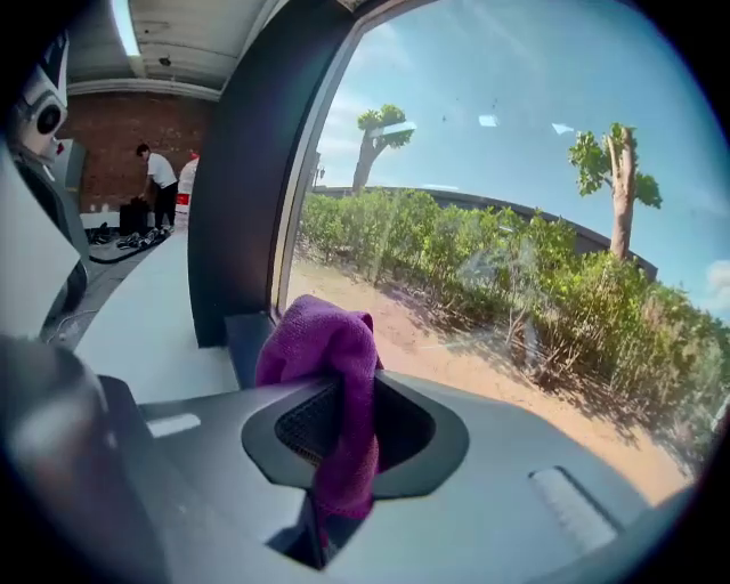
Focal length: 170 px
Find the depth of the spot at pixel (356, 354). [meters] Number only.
0.095
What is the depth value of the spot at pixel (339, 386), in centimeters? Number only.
8.7
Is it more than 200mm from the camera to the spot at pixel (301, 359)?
no
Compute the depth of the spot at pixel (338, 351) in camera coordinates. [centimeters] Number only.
9.5
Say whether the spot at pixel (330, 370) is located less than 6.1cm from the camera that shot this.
no
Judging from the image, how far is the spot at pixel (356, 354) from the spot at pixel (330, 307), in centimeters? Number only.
3.2
